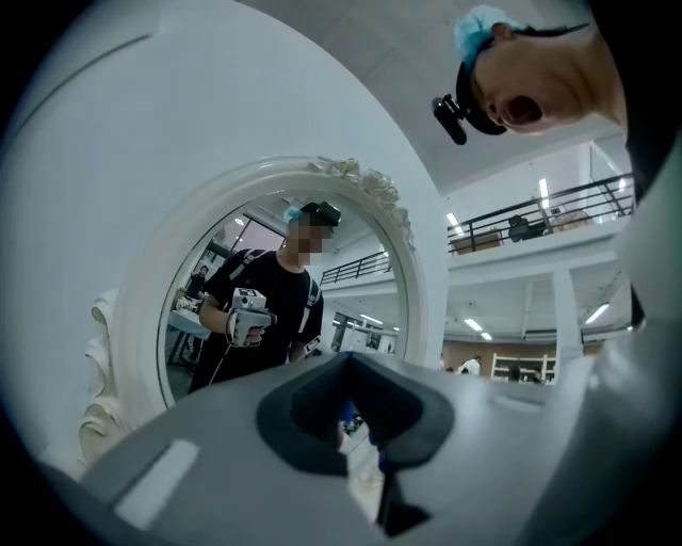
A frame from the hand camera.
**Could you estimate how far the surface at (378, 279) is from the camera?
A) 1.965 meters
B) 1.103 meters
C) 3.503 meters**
C) 3.503 meters

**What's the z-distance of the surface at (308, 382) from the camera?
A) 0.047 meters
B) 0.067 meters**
B) 0.067 meters

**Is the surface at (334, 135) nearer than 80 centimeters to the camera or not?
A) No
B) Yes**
B) Yes

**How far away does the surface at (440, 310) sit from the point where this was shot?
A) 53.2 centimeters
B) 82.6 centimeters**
A) 53.2 centimeters

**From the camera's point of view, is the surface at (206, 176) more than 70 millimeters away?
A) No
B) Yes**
B) Yes

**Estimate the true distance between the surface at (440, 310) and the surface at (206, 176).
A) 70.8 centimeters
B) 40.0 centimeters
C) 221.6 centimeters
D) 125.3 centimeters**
A) 70.8 centimeters

